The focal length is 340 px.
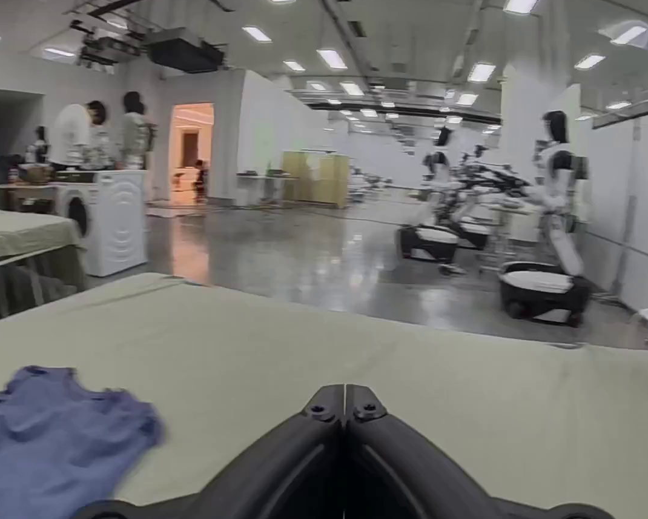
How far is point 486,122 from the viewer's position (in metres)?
7.196

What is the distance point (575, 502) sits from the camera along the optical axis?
0.338 meters

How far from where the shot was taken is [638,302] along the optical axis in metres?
2.111

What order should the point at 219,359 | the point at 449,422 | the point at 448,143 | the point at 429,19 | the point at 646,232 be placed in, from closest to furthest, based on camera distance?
the point at 449,422
the point at 219,359
the point at 646,232
the point at 448,143
the point at 429,19

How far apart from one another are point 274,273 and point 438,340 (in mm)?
2368

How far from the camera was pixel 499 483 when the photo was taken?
41.1 centimetres

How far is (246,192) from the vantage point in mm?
7280

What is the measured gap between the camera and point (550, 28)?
421.4cm

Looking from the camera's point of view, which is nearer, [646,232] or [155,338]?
[155,338]

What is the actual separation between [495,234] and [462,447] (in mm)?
4513

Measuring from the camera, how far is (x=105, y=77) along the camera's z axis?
6.331 m

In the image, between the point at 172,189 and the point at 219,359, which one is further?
the point at 172,189

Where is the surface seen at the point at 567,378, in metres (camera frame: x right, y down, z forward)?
(0.603, 0.308, 0.687)

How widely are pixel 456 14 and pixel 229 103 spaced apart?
17.941 feet

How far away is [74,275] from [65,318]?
52.21 inches

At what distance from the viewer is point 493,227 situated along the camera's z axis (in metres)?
4.546

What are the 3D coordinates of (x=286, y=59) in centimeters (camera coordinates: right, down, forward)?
(-99.8, -497.0, 764.6)

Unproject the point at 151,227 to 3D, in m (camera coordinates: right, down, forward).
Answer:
(-2.603, -0.463, 4.759)

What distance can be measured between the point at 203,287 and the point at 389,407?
33.07 inches

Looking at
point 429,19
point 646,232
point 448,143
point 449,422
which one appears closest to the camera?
point 449,422

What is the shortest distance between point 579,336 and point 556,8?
5.950 metres

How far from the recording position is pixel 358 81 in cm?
756.3

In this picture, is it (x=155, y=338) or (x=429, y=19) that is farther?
(x=429, y=19)
